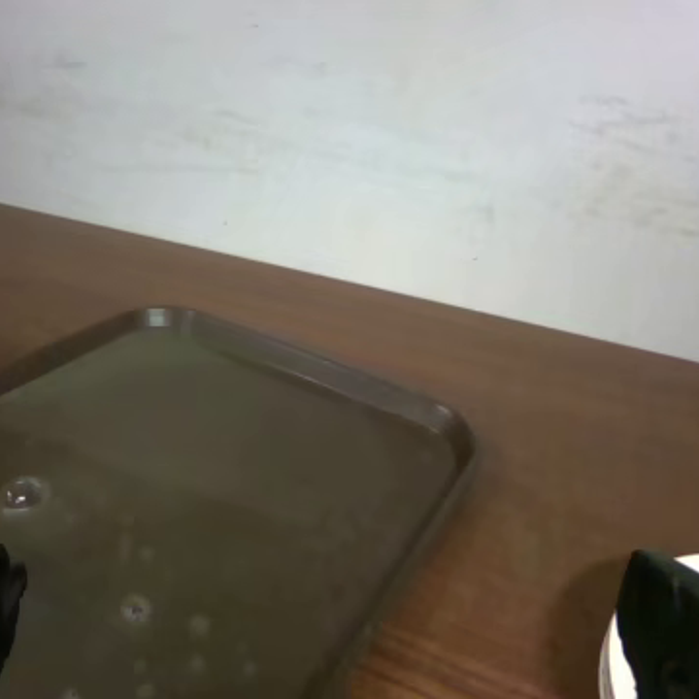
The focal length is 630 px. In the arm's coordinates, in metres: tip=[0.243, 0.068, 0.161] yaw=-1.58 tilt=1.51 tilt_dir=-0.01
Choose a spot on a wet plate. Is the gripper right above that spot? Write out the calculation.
Wet plate: at (214, 482)
Going straight down, the gripper lands: below the picture
Offset right in the picture ≈ -0.045 m
Offset up in the picture ≈ 0.222 m
Picture right, in the arm's axes = (cos(yaw), sin(yaw)) = (cos(-1.58), sin(-1.58)) = (-0.009, -1.000)
Picture up, in the arm's axes = (-sin(yaw), cos(yaw)) = (1.000, -0.009)
Move = offset right × picture right + offset up × picture up = -0.045 × (-0.009, -1.000) + 0.222 × (1.000, -0.009) = (0.222, 0.043) m
Target = tip + move = (0.243, 0.068) + (0.222, 0.043) = (0.465, 0.111) m
Distance to move = √(0.222² + 0.043²) = 0.226 m
Lined up (within 0.02 m)? 0.226 ≥ 0.02, so no
